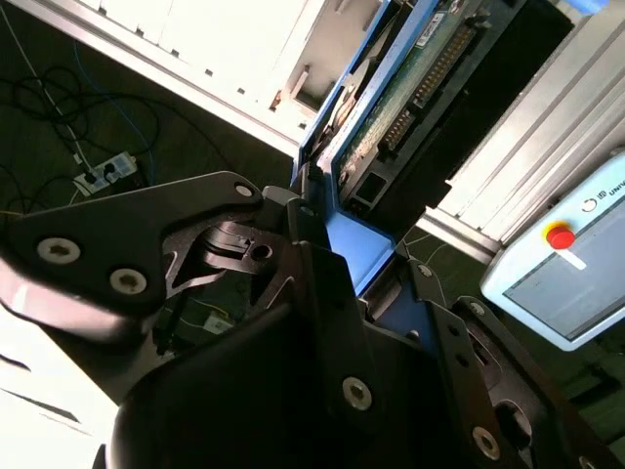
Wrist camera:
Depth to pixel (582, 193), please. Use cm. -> 46.4 cm
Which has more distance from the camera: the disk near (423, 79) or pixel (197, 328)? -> Pixel (197, 328)
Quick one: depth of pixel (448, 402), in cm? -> 7.6 cm
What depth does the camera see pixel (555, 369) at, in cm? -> 184.0 cm
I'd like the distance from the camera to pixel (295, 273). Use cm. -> 9.3 cm
